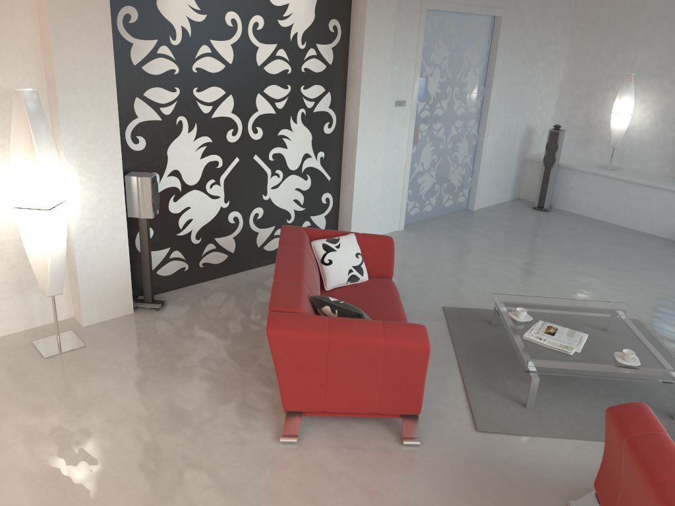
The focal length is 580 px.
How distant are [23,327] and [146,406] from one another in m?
1.44

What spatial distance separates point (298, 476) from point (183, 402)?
3.17 ft

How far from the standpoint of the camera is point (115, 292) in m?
4.55

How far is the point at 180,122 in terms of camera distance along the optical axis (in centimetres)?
470

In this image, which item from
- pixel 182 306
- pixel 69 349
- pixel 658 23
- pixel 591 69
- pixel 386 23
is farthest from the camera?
pixel 591 69

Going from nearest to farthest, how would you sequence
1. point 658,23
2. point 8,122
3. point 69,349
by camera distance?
point 8,122
point 69,349
point 658,23

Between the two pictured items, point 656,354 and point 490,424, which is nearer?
point 490,424

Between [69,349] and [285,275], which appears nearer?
[285,275]

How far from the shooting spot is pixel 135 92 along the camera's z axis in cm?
438

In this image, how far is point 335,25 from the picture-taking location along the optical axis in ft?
17.9

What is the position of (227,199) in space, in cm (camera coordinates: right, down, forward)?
(-98, -48, 524)

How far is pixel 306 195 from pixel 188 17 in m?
2.02

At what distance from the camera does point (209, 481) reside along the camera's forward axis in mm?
3045

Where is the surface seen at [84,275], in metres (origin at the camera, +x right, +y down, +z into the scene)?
(-1.88, 0.16, 4.34)

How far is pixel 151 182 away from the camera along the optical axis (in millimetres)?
4409

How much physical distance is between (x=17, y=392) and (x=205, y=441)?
131cm

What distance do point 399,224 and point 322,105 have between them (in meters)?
1.95

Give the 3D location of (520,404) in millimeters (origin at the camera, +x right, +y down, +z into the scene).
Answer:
(1197, 994, 3825)

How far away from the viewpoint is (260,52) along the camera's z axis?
5.00 metres

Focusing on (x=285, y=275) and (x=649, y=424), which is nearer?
(x=649, y=424)

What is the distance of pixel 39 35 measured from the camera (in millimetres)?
3838

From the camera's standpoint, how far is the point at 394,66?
6145 millimetres

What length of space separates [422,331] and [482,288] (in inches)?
96.0
